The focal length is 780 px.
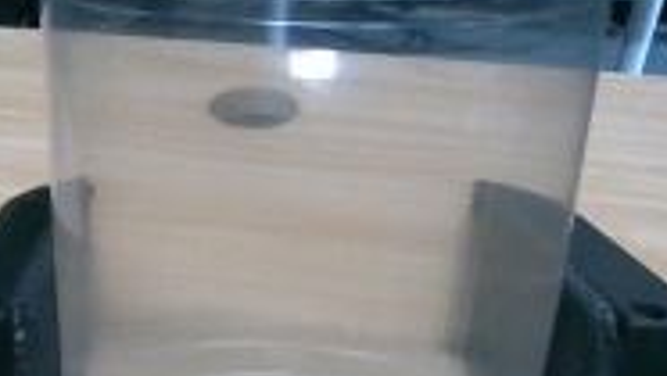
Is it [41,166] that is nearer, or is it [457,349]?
[457,349]

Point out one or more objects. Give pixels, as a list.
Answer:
- single clear plastic cup [310, 191]

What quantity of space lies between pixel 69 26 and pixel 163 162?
15 mm

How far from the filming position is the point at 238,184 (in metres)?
0.066

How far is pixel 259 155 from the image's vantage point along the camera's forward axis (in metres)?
0.065

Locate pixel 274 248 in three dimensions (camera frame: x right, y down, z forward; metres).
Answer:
(-0.005, 0.005, 0.067)

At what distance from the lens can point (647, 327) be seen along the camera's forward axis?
2.90 inches

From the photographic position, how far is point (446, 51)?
6.5 centimetres

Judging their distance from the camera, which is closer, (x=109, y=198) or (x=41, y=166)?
(x=109, y=198)

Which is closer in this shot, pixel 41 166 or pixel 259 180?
pixel 259 180

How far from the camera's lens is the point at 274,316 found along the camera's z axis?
0.068 meters

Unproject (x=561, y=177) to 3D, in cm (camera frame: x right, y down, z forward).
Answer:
(2.0, -0.1, 7.5)

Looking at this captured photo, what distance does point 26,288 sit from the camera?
0.070 metres

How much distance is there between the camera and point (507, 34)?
67 millimetres

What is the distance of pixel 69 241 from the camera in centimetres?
7.1

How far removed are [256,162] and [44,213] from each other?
0.103ft

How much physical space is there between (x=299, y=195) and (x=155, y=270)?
14mm
